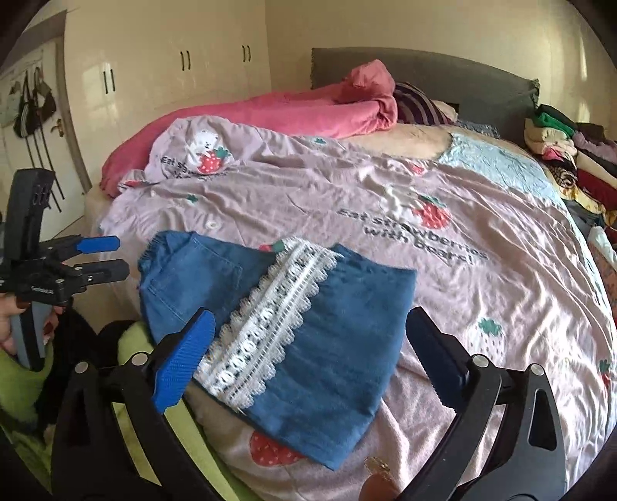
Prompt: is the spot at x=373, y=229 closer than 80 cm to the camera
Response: Yes

